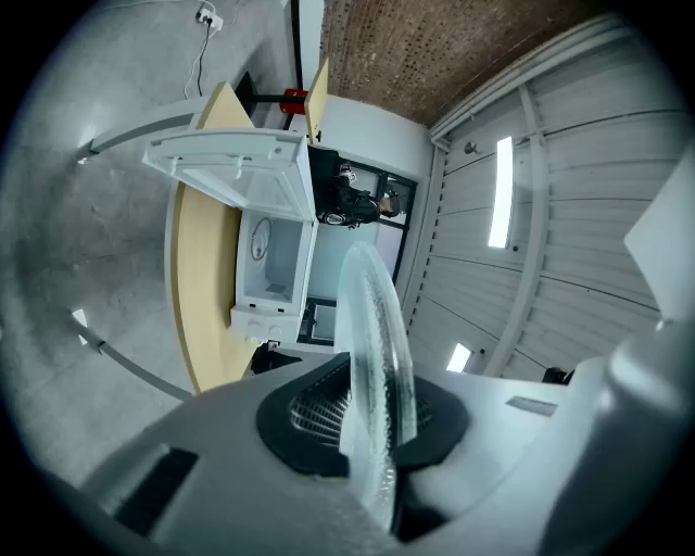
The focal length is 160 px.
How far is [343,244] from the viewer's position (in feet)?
9.727

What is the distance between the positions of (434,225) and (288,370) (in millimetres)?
3283

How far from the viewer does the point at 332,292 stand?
3.126m

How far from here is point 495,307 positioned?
4.853ft

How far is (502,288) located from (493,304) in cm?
21.3

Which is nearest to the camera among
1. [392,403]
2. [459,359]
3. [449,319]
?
[392,403]

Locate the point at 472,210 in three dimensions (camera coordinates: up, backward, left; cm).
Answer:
(94.0, -193.0, -176.8)

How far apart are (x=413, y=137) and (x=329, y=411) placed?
3.815m

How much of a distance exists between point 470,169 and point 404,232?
5.297ft

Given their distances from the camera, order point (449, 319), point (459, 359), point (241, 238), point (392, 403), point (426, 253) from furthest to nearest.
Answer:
point (426, 253) → point (449, 319) → point (459, 359) → point (241, 238) → point (392, 403)

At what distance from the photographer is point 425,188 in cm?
269.7

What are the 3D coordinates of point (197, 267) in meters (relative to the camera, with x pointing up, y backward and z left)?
(0.019, -0.314, 0.369)

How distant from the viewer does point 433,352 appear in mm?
2309

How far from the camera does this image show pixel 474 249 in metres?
1.890

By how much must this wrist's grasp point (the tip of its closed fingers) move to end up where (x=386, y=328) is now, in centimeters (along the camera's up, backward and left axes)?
(2.2, 1.6, -1.4)

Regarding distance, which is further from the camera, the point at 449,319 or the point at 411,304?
the point at 411,304

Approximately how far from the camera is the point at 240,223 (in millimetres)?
484

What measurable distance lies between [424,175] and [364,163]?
115.2 cm

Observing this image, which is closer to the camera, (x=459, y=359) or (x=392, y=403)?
(x=392, y=403)

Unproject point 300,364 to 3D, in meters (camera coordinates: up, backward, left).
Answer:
(-0.052, -0.088, 0.029)

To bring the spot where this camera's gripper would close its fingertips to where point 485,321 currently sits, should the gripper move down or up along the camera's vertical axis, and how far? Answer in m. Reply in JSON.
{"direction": "down", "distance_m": 0.494}

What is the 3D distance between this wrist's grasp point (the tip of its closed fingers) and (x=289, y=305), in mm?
502

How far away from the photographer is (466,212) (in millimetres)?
2055

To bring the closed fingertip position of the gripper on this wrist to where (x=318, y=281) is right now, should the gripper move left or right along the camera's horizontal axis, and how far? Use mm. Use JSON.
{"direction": "left", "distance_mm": 580}

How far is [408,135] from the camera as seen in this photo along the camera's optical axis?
2438 mm

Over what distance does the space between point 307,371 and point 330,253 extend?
2935mm
